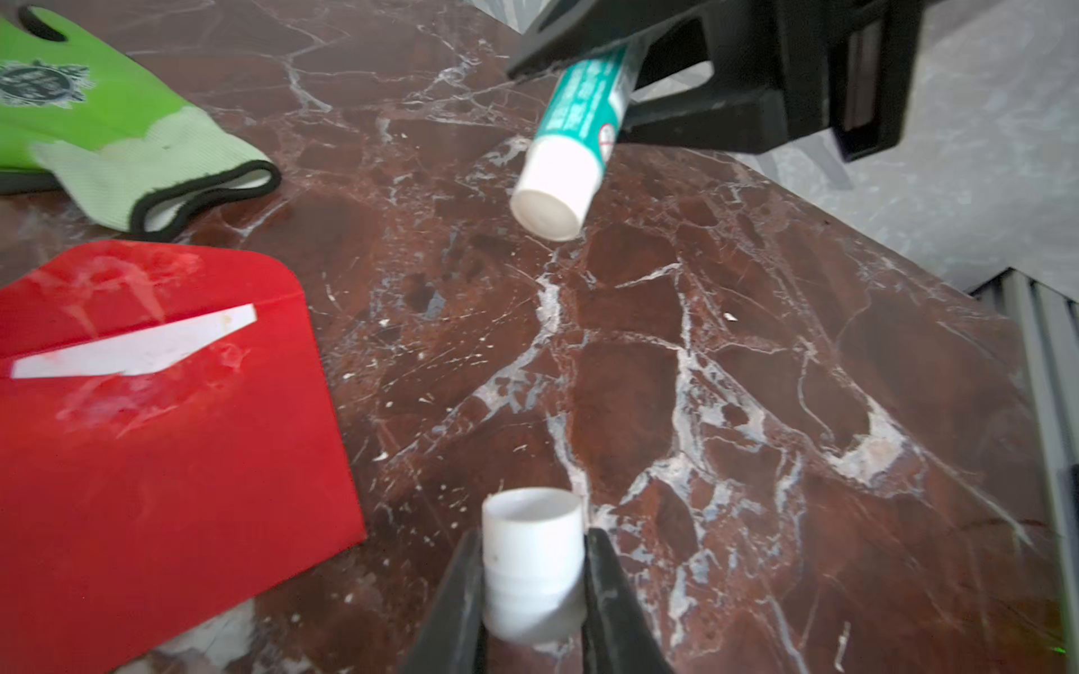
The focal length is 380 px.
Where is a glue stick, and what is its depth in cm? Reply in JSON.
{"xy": [574, 110], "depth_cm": 10.5}
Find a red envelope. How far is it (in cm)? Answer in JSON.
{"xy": [164, 419], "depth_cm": 13.5}
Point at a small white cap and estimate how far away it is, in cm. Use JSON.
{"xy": [532, 554], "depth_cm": 6.7}
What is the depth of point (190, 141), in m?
0.21
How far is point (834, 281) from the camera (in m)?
0.28
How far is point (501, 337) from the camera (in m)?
0.19
